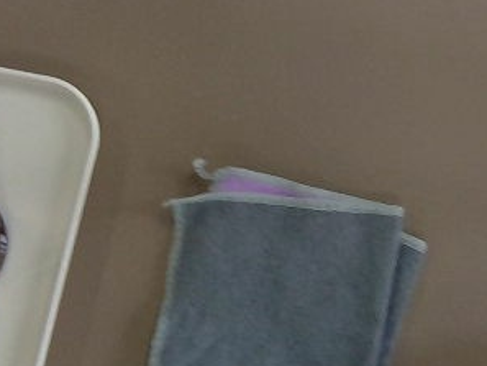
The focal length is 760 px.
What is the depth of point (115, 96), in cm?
42.5
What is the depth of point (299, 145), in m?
0.425
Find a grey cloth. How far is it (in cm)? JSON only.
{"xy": [292, 276], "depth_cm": 41.5}
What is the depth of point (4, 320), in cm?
41.2
